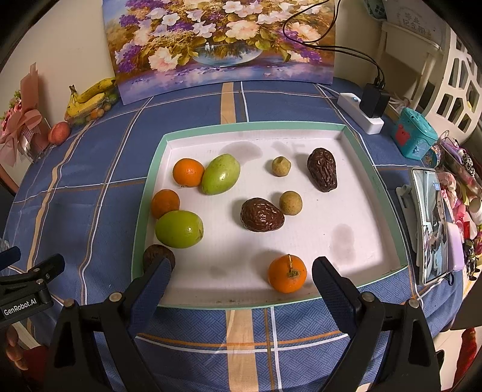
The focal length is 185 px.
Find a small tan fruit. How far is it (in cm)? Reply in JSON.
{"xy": [290, 203], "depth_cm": 18.6}
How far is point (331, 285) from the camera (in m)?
0.080
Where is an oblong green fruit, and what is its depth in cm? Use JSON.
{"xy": [221, 174], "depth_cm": 19.6}
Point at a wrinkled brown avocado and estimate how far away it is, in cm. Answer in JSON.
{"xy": [262, 215], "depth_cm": 17.4}
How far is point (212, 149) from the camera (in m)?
0.259
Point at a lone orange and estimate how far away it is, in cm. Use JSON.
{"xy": [287, 273], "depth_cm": 14.7}
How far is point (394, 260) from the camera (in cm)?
15.7
